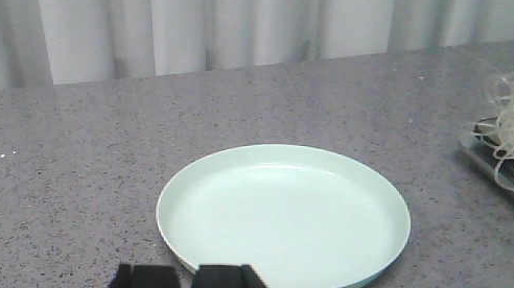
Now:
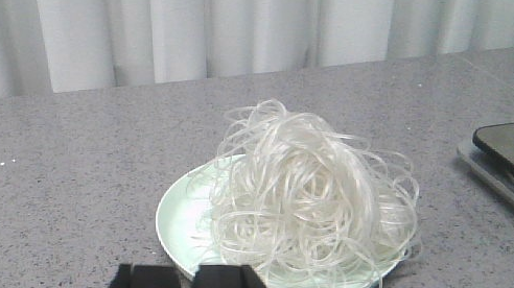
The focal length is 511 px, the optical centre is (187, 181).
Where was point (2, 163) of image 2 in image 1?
[2, 155]
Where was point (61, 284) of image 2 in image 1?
[61, 276]
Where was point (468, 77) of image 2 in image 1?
[470, 70]
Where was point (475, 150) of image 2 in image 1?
[476, 143]
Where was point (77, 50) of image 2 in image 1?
[77, 42]
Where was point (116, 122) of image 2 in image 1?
[116, 114]
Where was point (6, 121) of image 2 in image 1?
[6, 113]
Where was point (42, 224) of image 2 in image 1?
[42, 216]
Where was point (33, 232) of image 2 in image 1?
[34, 224]
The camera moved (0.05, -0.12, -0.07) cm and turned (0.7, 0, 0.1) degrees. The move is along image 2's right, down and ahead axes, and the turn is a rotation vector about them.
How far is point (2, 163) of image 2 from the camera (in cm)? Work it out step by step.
Same point in image 1: (2, 155)
Lens distortion: small
Corrected for the turn = (2, 155) rotated by (-0.7, 0, -0.1) degrees = (2, 162)
Disparity in y = 162 - 163 = -1 px, too small to triangulate
Depth ≈ 52.6 cm
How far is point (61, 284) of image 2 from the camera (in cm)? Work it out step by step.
Same point in image 1: (61, 276)
Lens distortion: small
Corrected for the turn = (61, 276) rotated by (-0.7, 0, -0.1) degrees = (61, 283)
Disparity in y = 283 - 284 = -1 px, too small to triangulate
Depth ≈ 36.7 cm
